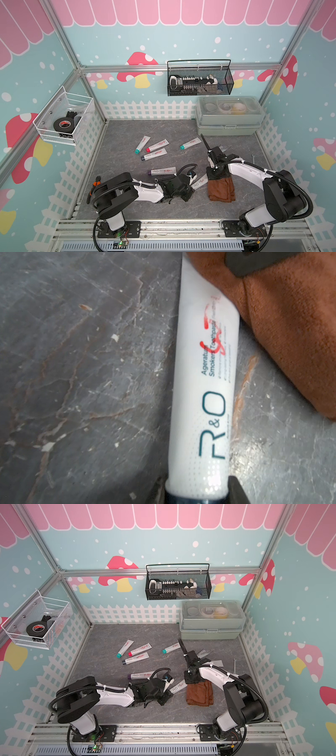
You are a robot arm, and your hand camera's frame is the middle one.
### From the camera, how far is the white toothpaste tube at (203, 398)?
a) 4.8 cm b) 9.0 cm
b)

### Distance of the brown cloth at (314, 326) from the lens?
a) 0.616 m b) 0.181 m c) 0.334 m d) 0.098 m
d)

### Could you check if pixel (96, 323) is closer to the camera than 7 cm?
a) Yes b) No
b)

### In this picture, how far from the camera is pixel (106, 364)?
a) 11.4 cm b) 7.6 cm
a)

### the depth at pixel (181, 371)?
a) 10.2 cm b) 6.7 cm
a)

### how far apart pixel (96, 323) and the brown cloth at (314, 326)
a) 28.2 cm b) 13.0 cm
b)

